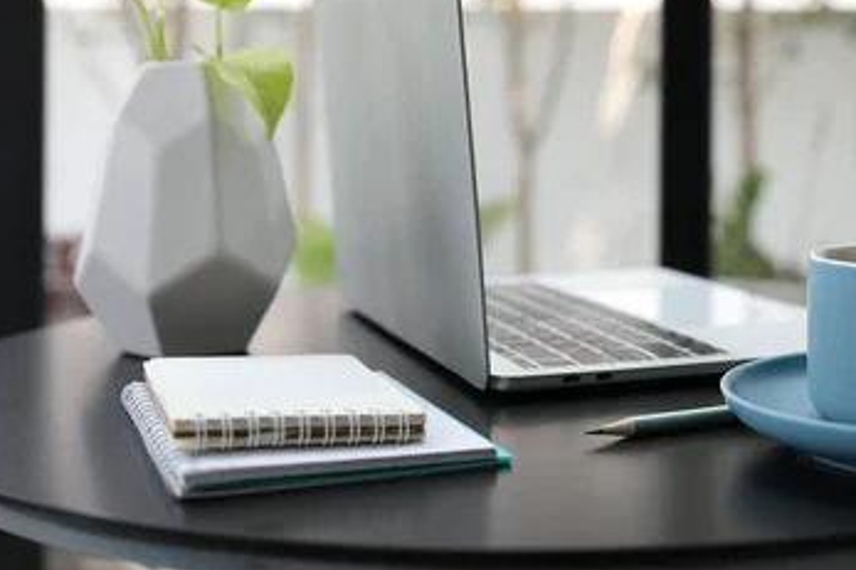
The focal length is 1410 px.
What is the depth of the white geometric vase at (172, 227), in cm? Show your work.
Edges: (185, 61), (185, 355)
True size ~ 19.5 cm
Size in pixels = 355 - 61 = 294 px
Distance = focal length * true size / size in pixels = 1410 * 19.5 / 294 = 93.5 cm
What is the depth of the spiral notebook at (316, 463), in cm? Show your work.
Edges: (144, 448), (510, 453)
True size ~ 16.4 cm
Size in pixels = sqrt((510 - 144)**2 + (453 - 448)**2) = 366 px
Distance = focal length * true size / size in pixels = 1410 * 16.4 / 366 = 63.2 cm
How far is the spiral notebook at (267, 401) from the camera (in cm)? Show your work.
Edges: (160, 414), (424, 407)
True size ~ 12.5 cm
Size in pixels = sqrt((424 - 160)**2 + (414 - 407)**2) = 264 px
Distance = focal length * true size / size in pixels = 1410 * 12.5 / 264 = 66.8 cm
